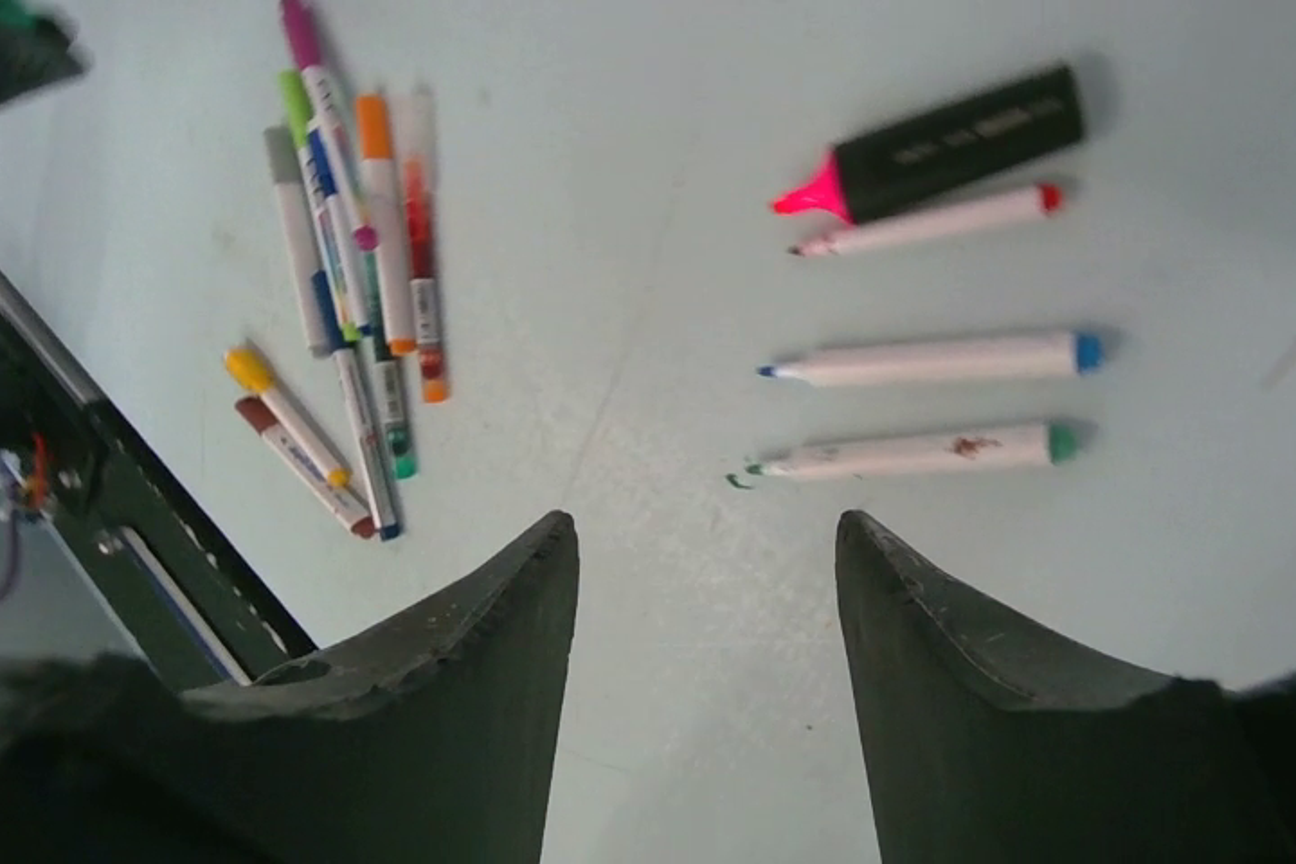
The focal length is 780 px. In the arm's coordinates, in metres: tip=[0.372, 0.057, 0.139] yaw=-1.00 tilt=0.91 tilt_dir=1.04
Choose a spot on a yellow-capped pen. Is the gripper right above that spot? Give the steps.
Yellow-capped pen: pixel (249, 369)
Where the gripper would land: (902, 449)
Gap right in the image: about -0.367 m
Gap up in the image: about 0.026 m
Image right, in the arm's axes = (cos(yaw), sin(yaw)) = (cos(-1.00), sin(-1.00)) = (0.540, -0.841)
Image up, in the arm's axes = (-sin(yaw), cos(yaw)) = (0.841, 0.540)
Move = gap right * image right + gap up * image up = -0.367 * (0.540, -0.841) + 0.026 * (0.841, 0.540) = (-0.176, 0.323) m
New position = tip + move = (0.372, 0.057) + (-0.176, 0.323) = (0.196, 0.380) m
Distance to move = sqrt((-0.176)^2 + 0.323^2) = 0.368 m
Lined up (within 0.02 m)? 0.368 >= 0.02, so no
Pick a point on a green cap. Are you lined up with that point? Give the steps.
Green cap: pixel (290, 85)
Where the gripper would land: (902, 449)
Gap right in the image: about -0.310 m
Gap up in the image: about 0.169 m
Image right, in the arm's axes = (cos(yaw), sin(yaw)) = (cos(-1.00), sin(-1.00)) = (0.540, -0.841)
Image up, in the arm's axes = (-sin(yaw), cos(yaw)) = (0.841, 0.540)
Move = gap right * image right + gap up * image up = -0.310 * (0.540, -0.841) + 0.169 * (0.841, 0.540) = (-0.025, 0.352) m
New position = tip + move = (0.372, 0.057) + (-0.025, 0.352) = (0.347, 0.409) m
Distance to move = sqrt((-0.025)^2 + 0.352^2) = 0.353 m
Lined up (within 0.02 m)? 0.353 >= 0.02, so no
